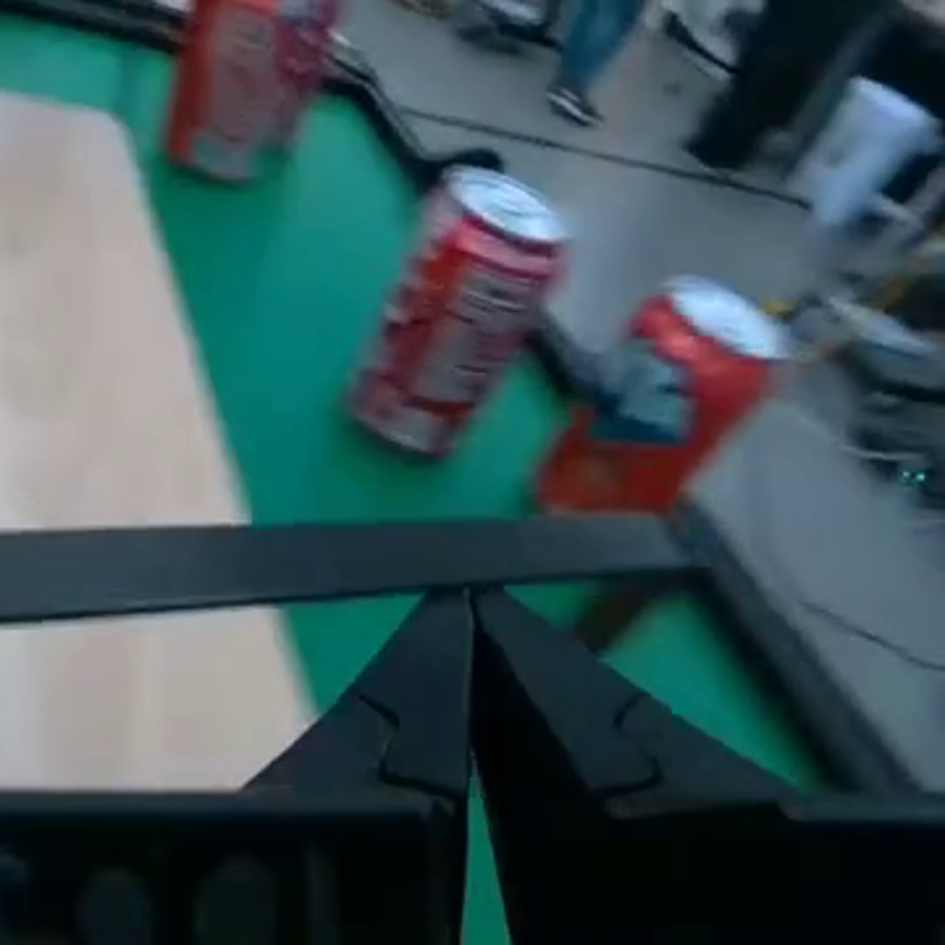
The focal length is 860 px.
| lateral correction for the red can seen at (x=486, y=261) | right |
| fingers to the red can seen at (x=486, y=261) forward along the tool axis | 25.2 centimeters |
